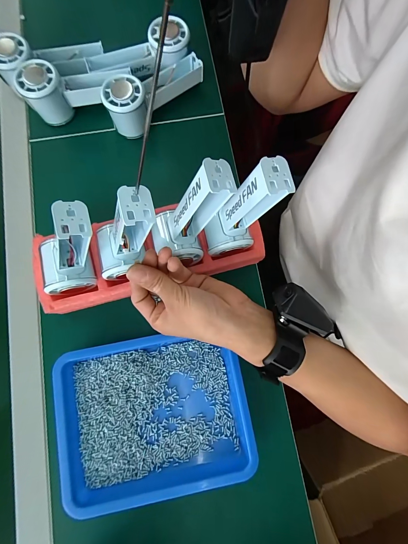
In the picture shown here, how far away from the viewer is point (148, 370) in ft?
1.05

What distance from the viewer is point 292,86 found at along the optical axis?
27.1cm

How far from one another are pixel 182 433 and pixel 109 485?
0.323ft

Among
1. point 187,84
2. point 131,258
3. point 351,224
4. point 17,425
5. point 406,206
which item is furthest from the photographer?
point 17,425

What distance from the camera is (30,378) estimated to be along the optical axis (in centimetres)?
52.1

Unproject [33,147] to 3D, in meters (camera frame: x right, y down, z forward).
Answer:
(-0.259, -0.189, 0.388)

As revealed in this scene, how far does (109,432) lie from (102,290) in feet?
0.55

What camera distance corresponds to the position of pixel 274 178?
20.5cm

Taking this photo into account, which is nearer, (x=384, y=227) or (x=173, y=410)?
(x=384, y=227)

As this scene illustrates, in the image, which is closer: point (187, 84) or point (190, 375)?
point (190, 375)

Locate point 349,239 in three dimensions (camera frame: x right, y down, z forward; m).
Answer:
(0.142, -0.031, 0.249)

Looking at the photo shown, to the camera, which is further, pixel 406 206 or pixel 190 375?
pixel 190 375

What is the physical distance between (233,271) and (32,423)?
47.8cm

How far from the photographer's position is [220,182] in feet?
0.69

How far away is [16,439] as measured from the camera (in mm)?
455

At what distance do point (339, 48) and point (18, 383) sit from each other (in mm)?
698

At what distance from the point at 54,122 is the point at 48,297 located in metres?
0.27

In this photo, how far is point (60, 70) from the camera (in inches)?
14.39

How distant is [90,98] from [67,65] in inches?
2.13

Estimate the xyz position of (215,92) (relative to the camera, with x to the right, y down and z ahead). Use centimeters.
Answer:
(1.8, -28.5, 40.7)

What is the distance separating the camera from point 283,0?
0.14 meters

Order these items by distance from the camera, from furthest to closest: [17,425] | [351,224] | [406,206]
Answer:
[17,425] → [351,224] → [406,206]

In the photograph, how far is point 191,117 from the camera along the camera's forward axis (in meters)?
0.40
